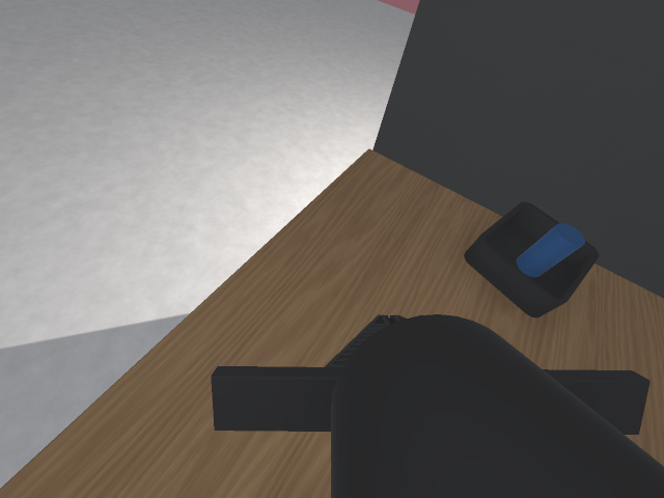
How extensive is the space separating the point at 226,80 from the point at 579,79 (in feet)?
6.717

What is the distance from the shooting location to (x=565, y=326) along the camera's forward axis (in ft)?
1.202

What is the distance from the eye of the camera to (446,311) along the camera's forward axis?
1.151 feet

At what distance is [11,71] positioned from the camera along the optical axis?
1.586 metres

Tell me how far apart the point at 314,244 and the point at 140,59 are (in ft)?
7.562

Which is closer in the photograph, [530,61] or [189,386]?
[189,386]

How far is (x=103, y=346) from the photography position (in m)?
0.854

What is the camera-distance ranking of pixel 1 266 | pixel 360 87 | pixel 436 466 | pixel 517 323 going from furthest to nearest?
1. pixel 360 87
2. pixel 1 266
3. pixel 517 323
4. pixel 436 466

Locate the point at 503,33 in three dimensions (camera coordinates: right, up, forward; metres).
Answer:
(0.228, 0.286, 0.381)

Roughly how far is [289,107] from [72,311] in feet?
5.052

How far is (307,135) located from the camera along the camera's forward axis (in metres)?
1.674

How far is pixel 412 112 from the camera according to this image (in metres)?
0.508

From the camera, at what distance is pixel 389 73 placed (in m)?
2.407

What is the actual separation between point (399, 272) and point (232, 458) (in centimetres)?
26.1

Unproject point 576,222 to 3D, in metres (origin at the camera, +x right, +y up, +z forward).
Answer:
(0.407, 0.044, 0.478)

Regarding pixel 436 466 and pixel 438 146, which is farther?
pixel 438 146

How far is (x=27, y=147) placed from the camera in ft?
4.168
